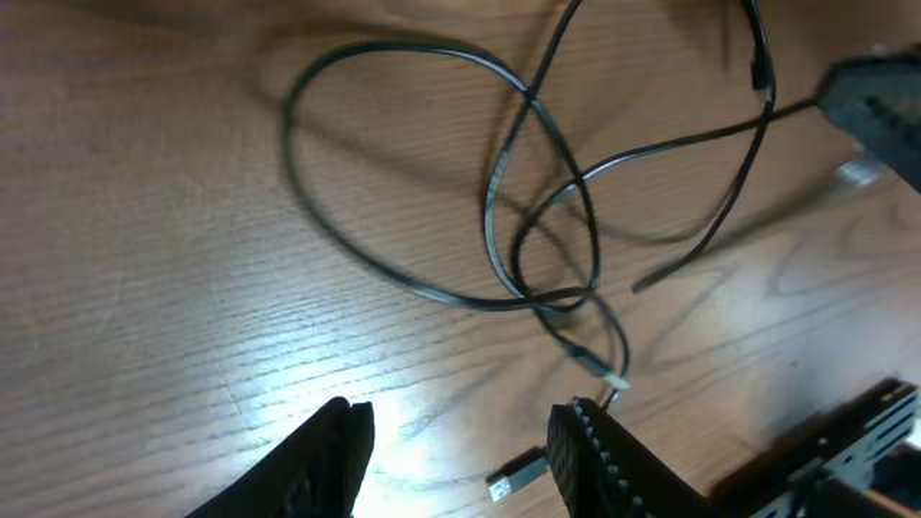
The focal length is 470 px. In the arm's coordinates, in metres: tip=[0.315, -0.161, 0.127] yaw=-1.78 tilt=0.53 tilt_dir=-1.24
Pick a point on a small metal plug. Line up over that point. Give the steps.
Small metal plug: pixel (517, 475)
Going straight down, the gripper lands at: (327, 280)
Error right in the image ≈ 0.108 m
Error up in the image ≈ -0.134 m
Image right, in the arm's axes = (cos(yaw), sin(yaw)) = (cos(-1.78), sin(-1.78)) = (-0.208, -0.978)
Image up, in the arm's axes = (-sin(yaw), cos(yaw)) = (0.978, -0.208)
Move = error right × image right + error up × image up = 0.108 × (-0.208, -0.978) + (-0.134) × (0.978, -0.208) = (-0.154, -0.078) m
New position = tip + move = (0.315, -0.161) + (-0.154, -0.078) = (0.161, -0.239) m
Distance to move = √((-0.154)² + (-0.078)²) = 0.173 m
Lined up to begin with (within 0.02 m)? 0.173 ≥ 0.02, so no
